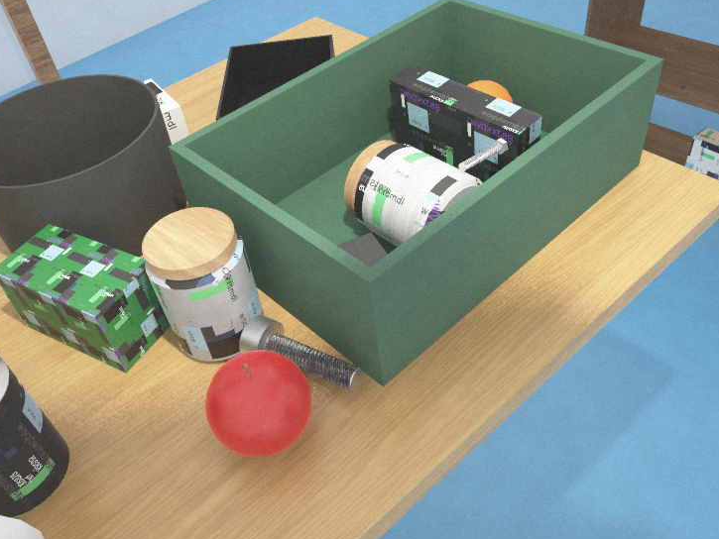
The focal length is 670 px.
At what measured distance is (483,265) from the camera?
562 millimetres

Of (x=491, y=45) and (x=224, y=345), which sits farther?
(x=491, y=45)

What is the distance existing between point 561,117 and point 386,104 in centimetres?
19.3

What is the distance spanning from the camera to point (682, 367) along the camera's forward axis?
1.497 m

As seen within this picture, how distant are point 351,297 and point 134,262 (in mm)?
200

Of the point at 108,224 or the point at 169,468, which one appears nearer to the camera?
the point at 169,468

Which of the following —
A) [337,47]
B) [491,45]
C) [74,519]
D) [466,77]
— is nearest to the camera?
[74,519]

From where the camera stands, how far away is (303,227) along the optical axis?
1.652ft

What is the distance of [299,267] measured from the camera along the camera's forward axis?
0.531m

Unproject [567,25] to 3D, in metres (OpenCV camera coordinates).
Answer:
(0.830, -0.974, 2.693)

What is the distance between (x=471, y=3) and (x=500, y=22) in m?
0.047

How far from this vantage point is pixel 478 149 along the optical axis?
0.663 meters

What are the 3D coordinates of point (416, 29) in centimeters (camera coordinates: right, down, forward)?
(6.2, -26.5, 74.2)

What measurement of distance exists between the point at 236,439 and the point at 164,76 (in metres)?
2.538

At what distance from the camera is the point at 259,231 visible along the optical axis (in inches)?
21.72

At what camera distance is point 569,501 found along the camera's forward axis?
1304 millimetres

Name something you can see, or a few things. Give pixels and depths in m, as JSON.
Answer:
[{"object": "bolt", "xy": [304, 356], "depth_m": 0.534}, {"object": "box", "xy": [84, 295], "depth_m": 0.541}, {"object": "jar", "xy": [402, 189], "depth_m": 0.584}]

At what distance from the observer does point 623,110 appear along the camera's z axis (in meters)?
0.614
